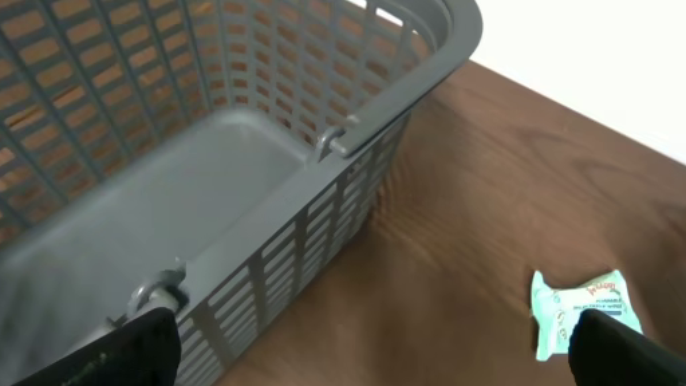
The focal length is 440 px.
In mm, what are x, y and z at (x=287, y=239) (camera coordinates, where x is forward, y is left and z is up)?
(264, 33, -27)

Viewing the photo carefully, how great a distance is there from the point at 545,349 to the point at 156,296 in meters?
0.378

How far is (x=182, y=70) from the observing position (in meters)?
0.458

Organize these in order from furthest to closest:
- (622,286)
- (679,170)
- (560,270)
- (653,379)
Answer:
(679,170), (560,270), (622,286), (653,379)

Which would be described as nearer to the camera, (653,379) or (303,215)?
(653,379)

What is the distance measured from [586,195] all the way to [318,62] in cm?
38.3

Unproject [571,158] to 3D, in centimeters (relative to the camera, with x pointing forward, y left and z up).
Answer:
(57.4, -31.3, 4.7)

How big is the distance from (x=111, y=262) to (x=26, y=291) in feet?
0.232

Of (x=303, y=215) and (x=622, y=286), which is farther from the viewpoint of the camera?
(x=622, y=286)

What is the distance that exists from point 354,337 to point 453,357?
99 millimetres

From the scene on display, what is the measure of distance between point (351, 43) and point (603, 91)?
422mm

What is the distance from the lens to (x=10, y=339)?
1.260 ft

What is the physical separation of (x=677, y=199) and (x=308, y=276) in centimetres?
50.5

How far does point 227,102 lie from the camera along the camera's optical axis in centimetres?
52.5

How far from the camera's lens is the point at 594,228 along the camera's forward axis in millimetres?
515

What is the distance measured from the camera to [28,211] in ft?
1.366

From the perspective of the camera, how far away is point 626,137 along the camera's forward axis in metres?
0.604

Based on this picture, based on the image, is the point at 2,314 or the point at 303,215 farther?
the point at 2,314

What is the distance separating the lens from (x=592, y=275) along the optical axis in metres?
0.480

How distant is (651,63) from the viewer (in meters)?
0.523

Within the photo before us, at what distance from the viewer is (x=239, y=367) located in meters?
0.408

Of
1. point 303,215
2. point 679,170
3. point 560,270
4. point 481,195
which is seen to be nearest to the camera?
point 303,215

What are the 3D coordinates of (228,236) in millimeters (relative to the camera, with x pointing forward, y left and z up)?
(182, 46, -18)
